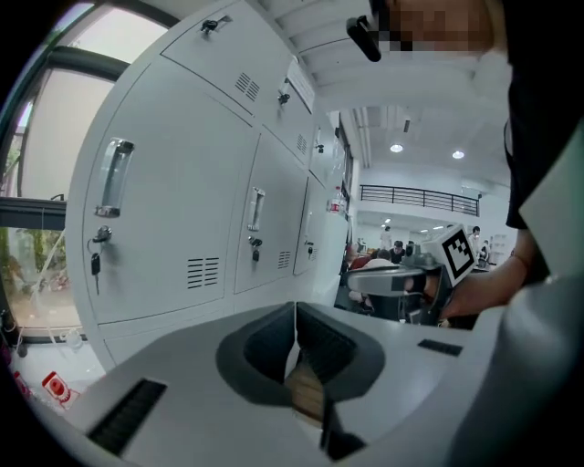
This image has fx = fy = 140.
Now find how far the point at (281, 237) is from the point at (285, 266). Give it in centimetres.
12.2 cm

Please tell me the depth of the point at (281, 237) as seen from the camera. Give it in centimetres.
46.6 cm

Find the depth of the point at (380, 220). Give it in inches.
205.3 in

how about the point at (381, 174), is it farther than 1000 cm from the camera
Nope

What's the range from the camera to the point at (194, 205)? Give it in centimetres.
21.7 cm

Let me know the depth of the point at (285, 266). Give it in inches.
20.2 in

